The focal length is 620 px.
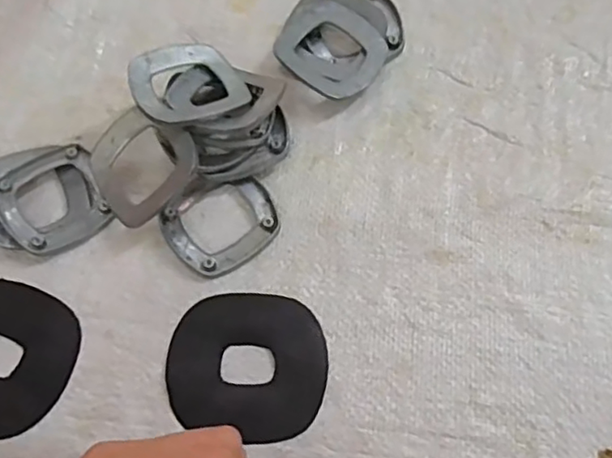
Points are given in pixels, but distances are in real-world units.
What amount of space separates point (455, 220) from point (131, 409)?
0.667ft

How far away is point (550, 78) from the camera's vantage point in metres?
0.393

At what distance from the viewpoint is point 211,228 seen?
13.92 inches

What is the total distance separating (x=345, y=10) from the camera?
0.392 meters

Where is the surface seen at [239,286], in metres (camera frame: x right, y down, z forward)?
(-0.037, 0.031, 0.343)

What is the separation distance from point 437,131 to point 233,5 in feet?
0.521

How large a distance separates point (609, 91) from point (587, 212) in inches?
3.45

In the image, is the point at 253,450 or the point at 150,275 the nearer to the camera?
the point at 253,450

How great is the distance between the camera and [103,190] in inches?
13.92

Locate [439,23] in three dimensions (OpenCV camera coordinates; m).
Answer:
(0.087, -0.134, 0.408)

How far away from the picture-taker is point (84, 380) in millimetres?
323

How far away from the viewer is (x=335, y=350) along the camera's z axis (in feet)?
1.078

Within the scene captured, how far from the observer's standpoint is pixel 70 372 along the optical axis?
323 millimetres

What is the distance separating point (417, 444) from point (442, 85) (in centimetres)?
21.6

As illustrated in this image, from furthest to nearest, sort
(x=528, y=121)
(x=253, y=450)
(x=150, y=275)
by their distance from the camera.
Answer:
(x=528, y=121) > (x=150, y=275) > (x=253, y=450)

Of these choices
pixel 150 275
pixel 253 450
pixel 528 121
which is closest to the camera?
pixel 253 450

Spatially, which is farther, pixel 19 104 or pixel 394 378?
pixel 19 104

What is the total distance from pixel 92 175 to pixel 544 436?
0.281 m

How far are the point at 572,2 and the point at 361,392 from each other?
291 millimetres

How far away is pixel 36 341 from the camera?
330 mm

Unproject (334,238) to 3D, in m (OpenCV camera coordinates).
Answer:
(0.016, 0.005, 0.353)

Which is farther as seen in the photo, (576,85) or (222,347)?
(576,85)

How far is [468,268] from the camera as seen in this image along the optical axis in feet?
1.135
